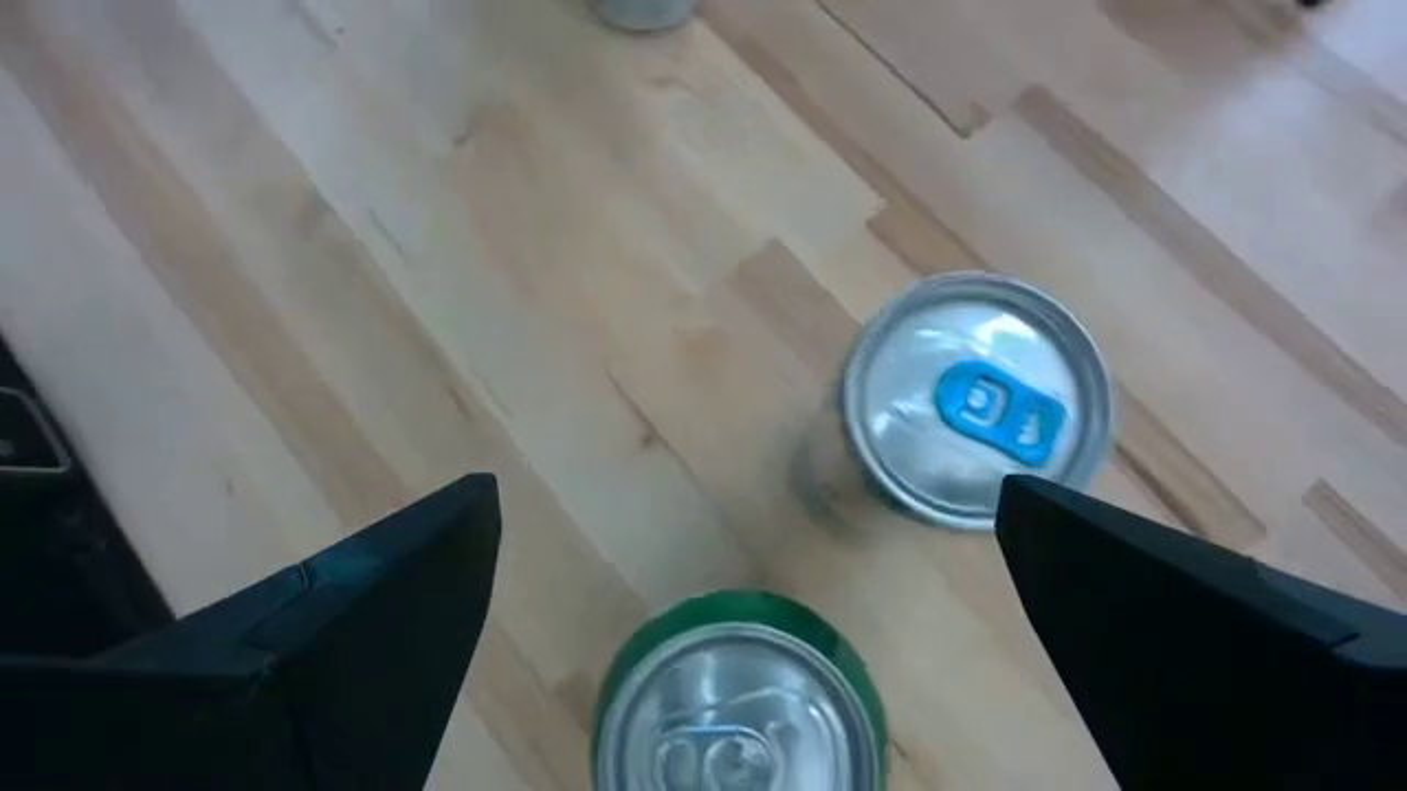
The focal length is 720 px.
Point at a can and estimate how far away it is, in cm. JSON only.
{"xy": [739, 710], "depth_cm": 14.6}
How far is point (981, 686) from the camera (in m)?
0.257
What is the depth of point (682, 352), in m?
0.288
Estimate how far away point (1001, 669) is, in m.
0.258
